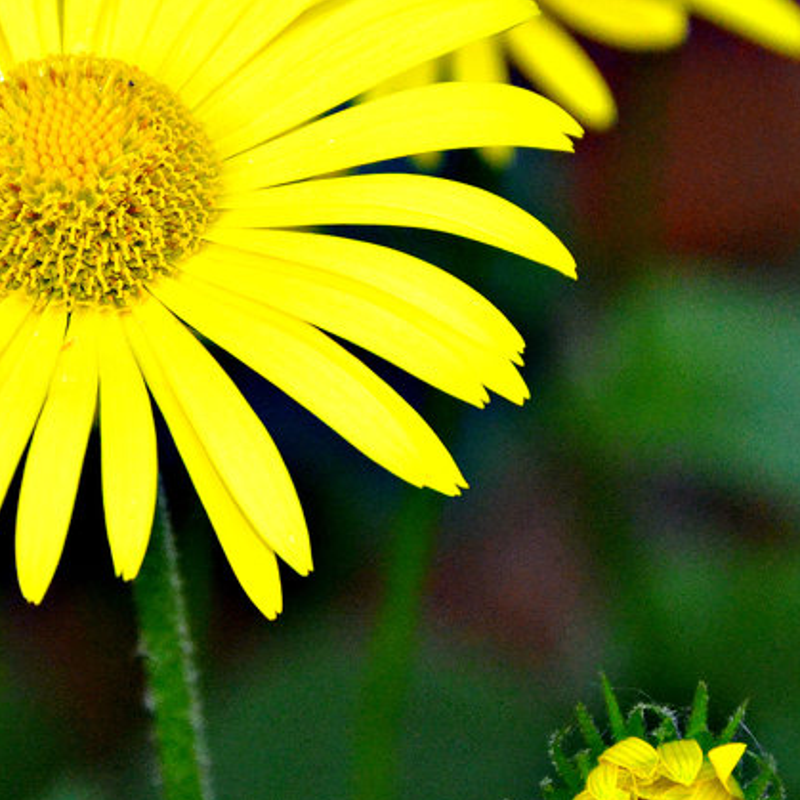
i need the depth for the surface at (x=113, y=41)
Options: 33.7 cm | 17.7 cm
17.7 cm

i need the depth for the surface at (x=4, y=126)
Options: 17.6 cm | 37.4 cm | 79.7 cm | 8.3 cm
17.6 cm

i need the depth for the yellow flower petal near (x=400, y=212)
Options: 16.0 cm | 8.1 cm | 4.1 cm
16.0 cm

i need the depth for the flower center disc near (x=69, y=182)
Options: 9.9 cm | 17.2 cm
17.2 cm

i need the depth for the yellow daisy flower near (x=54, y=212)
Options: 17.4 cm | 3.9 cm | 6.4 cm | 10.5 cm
17.4 cm

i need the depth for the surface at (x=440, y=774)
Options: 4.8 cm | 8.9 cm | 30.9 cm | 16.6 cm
30.9 cm

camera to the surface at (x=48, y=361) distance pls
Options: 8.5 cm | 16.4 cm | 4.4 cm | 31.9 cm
16.4 cm

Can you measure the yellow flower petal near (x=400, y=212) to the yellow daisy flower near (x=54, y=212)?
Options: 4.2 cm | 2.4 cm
2.4 cm

